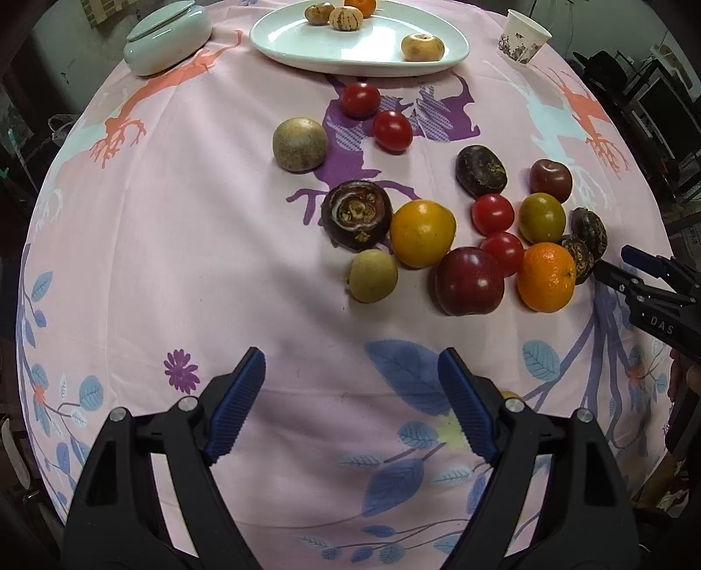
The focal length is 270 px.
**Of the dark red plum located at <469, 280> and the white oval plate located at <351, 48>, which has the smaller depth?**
the dark red plum

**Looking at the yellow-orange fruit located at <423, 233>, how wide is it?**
roughly 3.6 centimeters

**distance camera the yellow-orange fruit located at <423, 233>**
roughly 13.7 centimeters

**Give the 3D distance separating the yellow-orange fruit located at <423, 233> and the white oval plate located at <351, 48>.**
roughly 25.1 centimeters

